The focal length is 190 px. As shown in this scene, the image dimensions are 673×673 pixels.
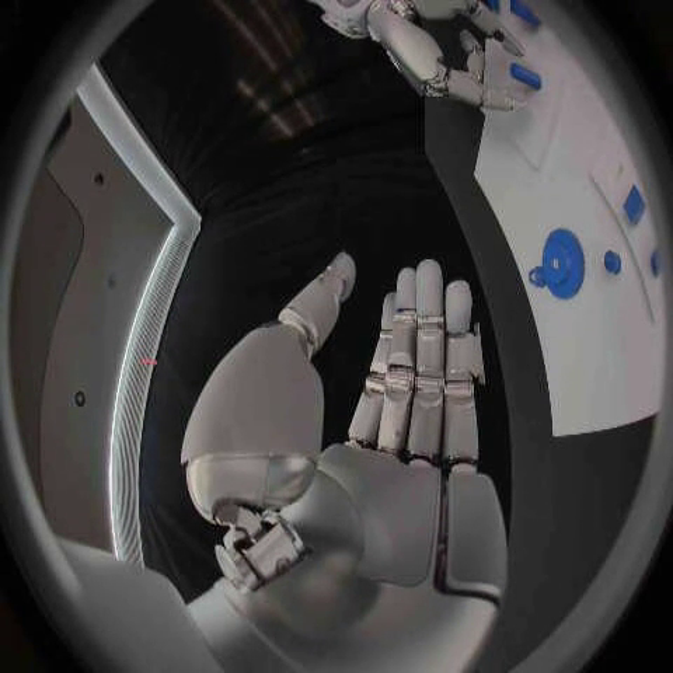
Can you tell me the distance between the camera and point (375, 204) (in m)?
0.803

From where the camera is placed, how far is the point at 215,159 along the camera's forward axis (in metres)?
1.133

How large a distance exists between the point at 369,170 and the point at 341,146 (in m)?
0.317

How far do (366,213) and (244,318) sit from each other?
0.718m

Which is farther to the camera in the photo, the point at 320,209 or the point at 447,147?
the point at 320,209

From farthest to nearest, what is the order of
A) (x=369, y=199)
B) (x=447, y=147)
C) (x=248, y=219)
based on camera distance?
(x=248, y=219) > (x=369, y=199) > (x=447, y=147)

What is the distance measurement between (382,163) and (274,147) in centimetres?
80.0

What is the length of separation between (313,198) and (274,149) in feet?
1.881

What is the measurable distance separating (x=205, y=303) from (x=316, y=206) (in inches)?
34.43

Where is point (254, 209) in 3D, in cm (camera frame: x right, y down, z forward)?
(-60.7, -72.3, 117.1)

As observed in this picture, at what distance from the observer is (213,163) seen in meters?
1.160

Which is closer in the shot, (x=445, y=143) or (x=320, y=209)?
(x=445, y=143)

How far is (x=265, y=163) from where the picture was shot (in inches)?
45.87

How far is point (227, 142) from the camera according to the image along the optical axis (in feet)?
3.362

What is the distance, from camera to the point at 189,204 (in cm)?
146.5

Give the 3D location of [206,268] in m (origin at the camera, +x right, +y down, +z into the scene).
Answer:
(-1.008, -0.411, 1.209)

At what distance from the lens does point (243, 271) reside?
100.7cm

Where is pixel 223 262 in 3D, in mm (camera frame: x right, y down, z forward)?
(-792, -401, 1128)

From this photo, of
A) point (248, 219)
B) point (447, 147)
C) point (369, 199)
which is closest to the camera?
point (447, 147)

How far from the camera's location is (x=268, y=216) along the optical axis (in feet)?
3.514

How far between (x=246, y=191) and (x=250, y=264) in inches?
30.64

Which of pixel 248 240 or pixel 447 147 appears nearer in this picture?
pixel 447 147

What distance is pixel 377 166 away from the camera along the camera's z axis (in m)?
0.869
